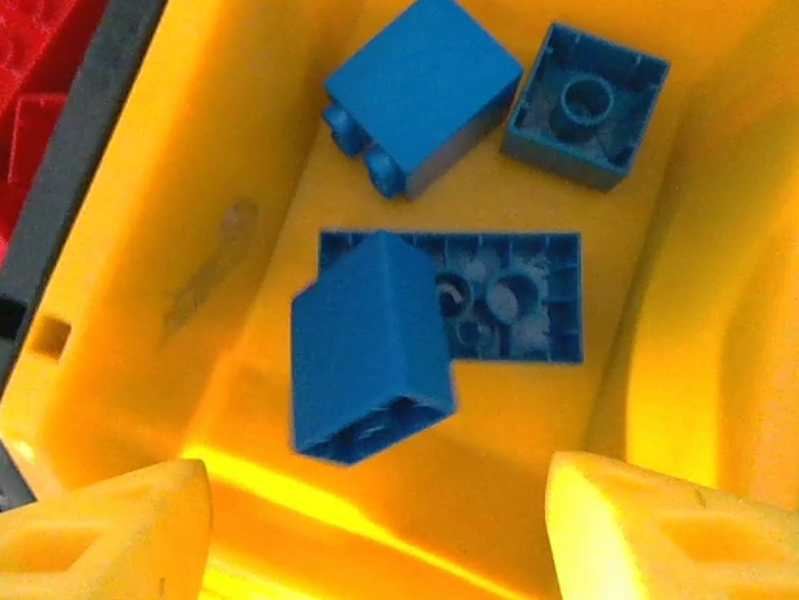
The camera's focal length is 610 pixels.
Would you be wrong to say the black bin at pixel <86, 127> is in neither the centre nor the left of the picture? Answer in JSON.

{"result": "yes"}

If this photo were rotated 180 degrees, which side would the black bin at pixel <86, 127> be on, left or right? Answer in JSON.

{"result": "right"}

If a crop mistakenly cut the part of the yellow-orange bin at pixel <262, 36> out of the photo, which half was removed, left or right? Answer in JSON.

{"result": "left"}

